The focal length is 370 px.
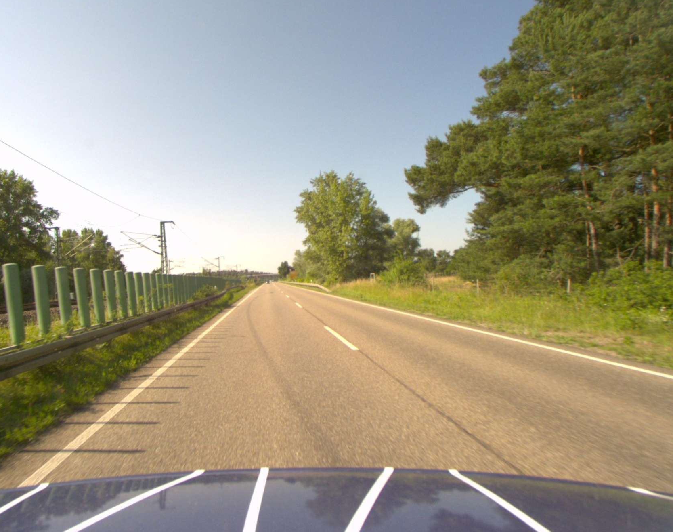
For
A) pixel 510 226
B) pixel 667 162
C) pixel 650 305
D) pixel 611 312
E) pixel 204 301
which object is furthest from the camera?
pixel 510 226

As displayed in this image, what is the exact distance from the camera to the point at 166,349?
8.16m

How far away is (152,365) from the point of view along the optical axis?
22.4ft

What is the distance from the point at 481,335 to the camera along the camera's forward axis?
1065 centimetres

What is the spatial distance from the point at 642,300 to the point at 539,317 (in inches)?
95.2

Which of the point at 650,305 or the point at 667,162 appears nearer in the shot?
the point at 650,305

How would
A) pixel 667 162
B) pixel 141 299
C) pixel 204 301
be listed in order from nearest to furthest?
pixel 141 299 → pixel 667 162 → pixel 204 301

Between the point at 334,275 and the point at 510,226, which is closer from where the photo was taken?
the point at 510,226

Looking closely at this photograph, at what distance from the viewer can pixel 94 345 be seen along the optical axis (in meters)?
6.25

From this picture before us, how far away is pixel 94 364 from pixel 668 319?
13257mm

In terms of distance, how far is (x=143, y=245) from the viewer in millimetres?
41969

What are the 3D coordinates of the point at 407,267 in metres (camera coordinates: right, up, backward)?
(4.89, -0.17, -28.77)

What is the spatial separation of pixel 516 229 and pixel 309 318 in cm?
1021

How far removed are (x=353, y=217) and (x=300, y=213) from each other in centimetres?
1049

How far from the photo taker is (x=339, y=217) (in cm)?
6567

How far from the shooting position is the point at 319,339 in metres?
9.87

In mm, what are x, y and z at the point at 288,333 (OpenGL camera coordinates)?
(-1537, -2061, -11062)

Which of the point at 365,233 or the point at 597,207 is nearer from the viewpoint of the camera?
the point at 597,207

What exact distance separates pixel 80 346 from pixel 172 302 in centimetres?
757

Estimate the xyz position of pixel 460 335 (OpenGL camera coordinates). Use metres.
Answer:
(3.16, -1.87, -10.63)

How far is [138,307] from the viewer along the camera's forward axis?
31.8ft

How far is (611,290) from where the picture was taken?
13601 mm

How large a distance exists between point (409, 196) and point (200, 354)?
794 inches
